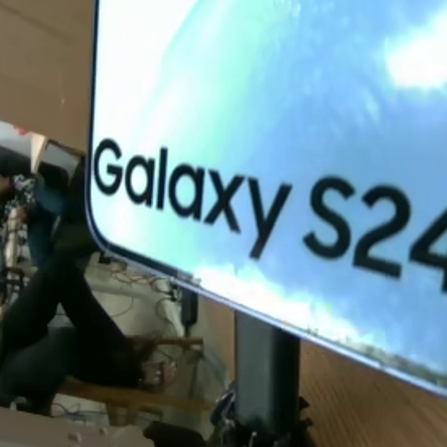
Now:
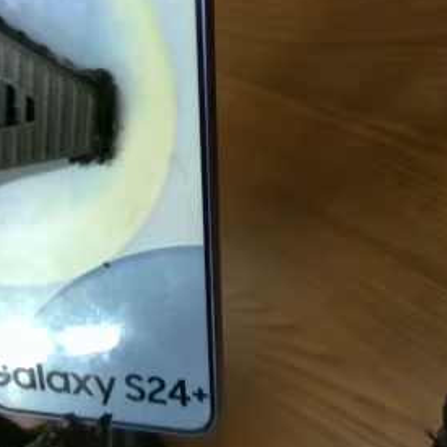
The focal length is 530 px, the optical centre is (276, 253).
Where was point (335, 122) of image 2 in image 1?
out of view
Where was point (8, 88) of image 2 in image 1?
moved
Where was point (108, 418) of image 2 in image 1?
moved
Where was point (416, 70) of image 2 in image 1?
out of view
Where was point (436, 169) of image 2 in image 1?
out of view
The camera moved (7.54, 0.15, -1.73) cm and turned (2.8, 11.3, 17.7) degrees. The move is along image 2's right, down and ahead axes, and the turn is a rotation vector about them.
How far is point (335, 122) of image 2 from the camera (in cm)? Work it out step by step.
In image 1: out of view, so can't triangulate
Depth ≈ 38.9 cm
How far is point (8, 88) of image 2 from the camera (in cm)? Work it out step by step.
In image 1: it moved, so can't triangulate
Depth ≈ 11.8 cm
